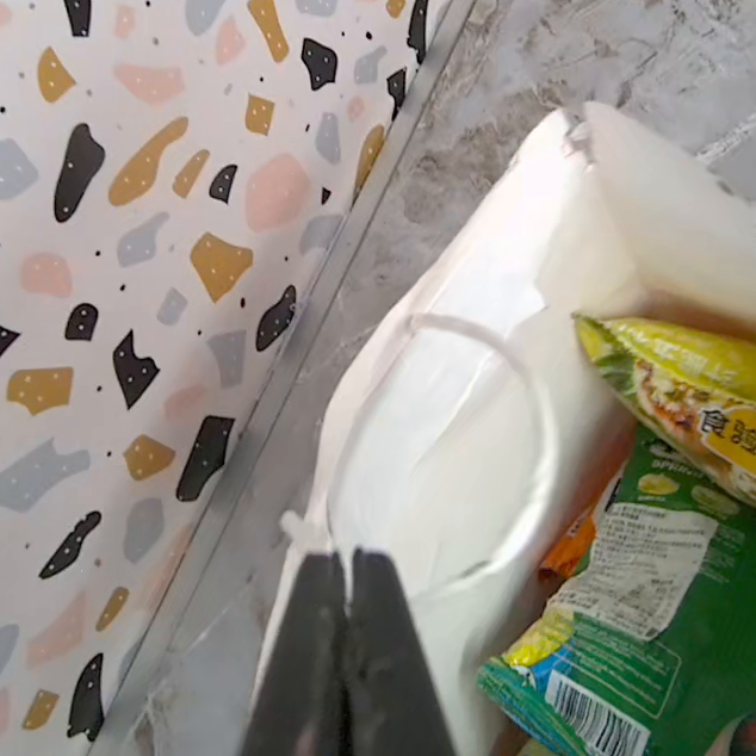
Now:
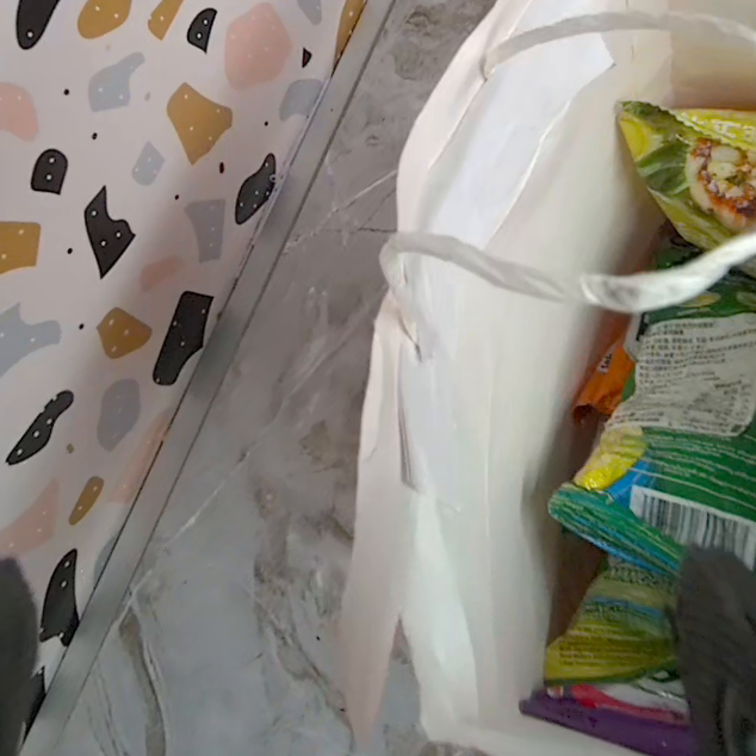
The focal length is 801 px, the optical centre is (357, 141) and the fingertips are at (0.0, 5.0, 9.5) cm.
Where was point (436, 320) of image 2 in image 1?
[364, 524]
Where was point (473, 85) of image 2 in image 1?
[403, 336]
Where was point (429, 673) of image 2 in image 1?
out of view
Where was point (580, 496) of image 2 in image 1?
[502, 672]
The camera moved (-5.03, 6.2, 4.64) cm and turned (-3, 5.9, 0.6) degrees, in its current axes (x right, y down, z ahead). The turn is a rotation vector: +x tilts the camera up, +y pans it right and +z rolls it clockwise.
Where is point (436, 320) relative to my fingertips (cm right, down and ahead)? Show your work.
Match in image 1: (364, 524)
Lens distortion: small, but non-square pixels can throw off triangulation
Depth by eye ~ 19.3 cm
Right of the camera ~ 1.9 cm
Down from the camera ~ 4.0 cm
Offset = (right, down, depth) - fingertips = (1.9, 4.0, 19.3) - (0.0, 5.0, 9.5) = (1.9, -1.0, 9.8) cm
Between the fingers? no
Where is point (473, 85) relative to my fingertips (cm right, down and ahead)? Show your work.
Match in image 1: (403, 336)
Lens distortion: small, but non-square pixels can throw off triangulation
Depth by eye ~ 20.3 cm
Right of the camera = (x - centre x) * depth / focal length = (473 - 357) * 20.3 / 801 = 2.9 cm
Down from the camera = (y - centre y) * depth / focal length = (85 - 141) * 20.3 / 801 = -1.4 cm
Offset = (right, down, depth) - fingertips = (2.9, -1.4, 20.3) - (0.0, 5.0, 9.5) = (2.9, -6.4, 10.8) cm
Between the fingers? no
